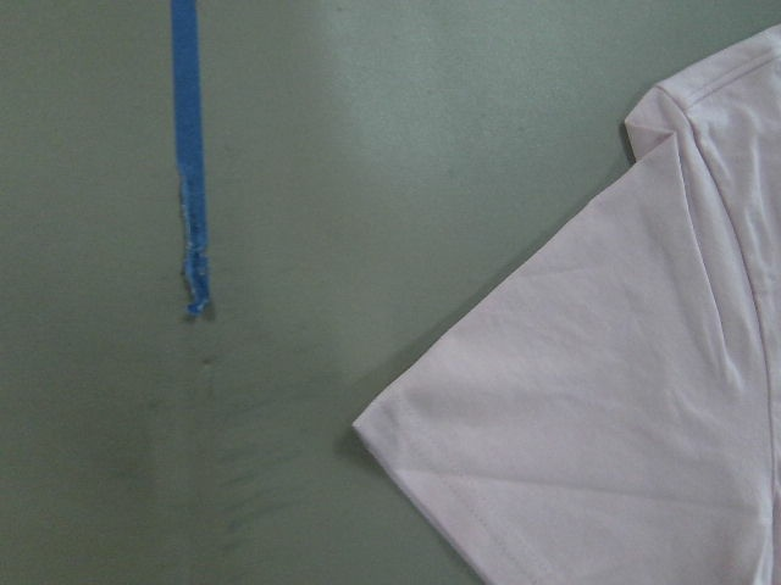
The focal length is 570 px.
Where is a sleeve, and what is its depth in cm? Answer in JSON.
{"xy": [576, 433], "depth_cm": 22.8}
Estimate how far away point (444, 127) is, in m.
0.238
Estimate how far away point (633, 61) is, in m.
0.259
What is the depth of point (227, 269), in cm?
21.4
